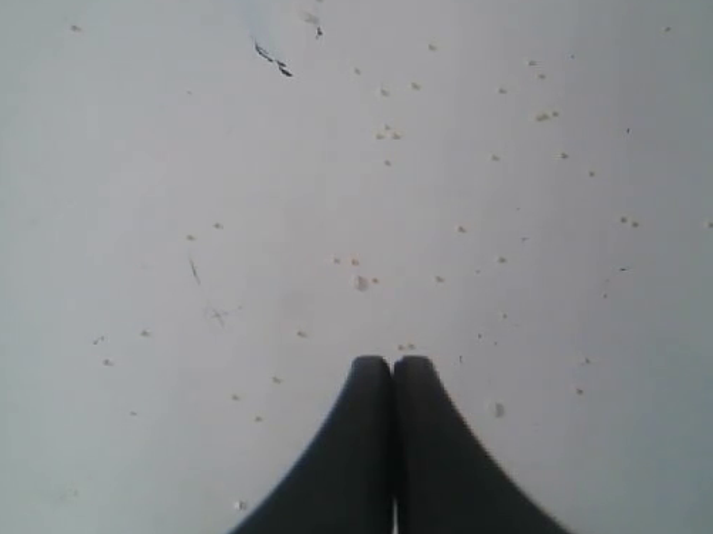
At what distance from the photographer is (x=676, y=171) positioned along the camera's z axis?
8.86 inches

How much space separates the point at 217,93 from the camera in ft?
0.70

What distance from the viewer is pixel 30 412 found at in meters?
0.22

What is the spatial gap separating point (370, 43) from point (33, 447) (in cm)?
16.1

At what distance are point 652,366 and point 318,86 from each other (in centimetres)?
14.2

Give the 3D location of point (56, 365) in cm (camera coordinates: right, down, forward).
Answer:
(-9.1, 2.9, 22.0)

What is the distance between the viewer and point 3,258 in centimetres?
21.6

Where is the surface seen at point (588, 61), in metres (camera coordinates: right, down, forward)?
(0.074, -0.066, 0.220)

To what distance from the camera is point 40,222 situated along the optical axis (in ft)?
0.71

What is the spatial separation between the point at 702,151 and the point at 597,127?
1.42 inches

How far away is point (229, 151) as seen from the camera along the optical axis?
21.7cm

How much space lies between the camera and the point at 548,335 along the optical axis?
228 millimetres

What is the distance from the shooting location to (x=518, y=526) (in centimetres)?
7.1

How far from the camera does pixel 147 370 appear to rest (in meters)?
0.22

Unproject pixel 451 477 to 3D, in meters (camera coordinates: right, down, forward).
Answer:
(0.011, 0.024, 0.081)

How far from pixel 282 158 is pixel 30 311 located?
88 mm

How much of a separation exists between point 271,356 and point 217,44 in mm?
98

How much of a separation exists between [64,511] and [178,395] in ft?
0.16
